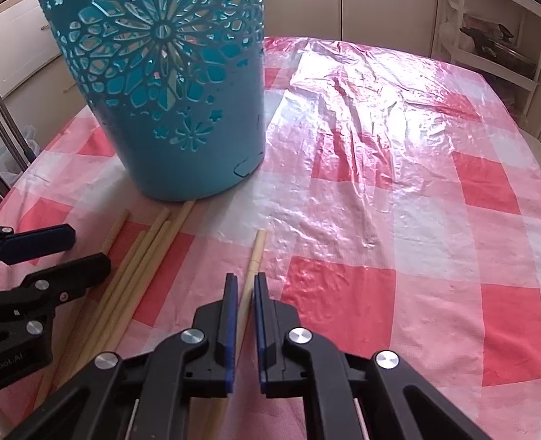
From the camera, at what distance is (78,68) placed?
0.086 meters

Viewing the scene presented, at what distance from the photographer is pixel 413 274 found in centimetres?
12.1

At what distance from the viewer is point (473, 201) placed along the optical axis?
5.65 inches

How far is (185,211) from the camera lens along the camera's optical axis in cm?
15.2

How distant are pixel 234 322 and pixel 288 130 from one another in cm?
14.5

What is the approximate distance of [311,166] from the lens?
16.9 cm

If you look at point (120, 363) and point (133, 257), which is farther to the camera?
point (133, 257)

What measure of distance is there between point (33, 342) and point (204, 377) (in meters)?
0.063

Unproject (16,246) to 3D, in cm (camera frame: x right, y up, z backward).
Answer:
(-14.4, -1.6, -10.8)

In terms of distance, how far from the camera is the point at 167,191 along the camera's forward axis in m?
0.148

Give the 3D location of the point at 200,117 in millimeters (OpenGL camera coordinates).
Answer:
(-31, 46, -116)

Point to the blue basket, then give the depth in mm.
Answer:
(166, 93), 101 mm

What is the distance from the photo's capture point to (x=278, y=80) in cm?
24.3

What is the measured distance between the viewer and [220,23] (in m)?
0.089

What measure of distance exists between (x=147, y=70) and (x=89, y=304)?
0.389 feet

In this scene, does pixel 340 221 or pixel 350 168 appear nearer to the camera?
pixel 340 221

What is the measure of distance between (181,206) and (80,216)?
0.254 feet
